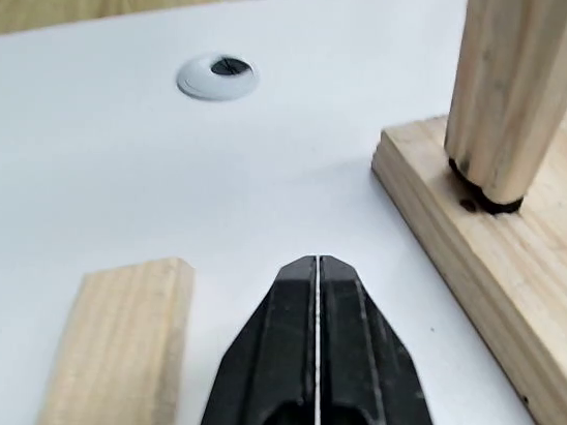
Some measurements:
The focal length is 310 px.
The point at (440, 317) and the point at (525, 380): which of them is farther from the lens? -> the point at (440, 317)
The point at (447, 264) and the point at (84, 351): which of them is farther from the lens? -> the point at (447, 264)
The point at (354, 286) and the point at (433, 129): which of them is farther from the lens? -> the point at (433, 129)
From the camera, how far is the point at (326, 315) (inches)? -> 2.5 inches
Can you estimate how far the point at (354, 286) is from the point at (440, 317) (inches)? -> 3.5 inches
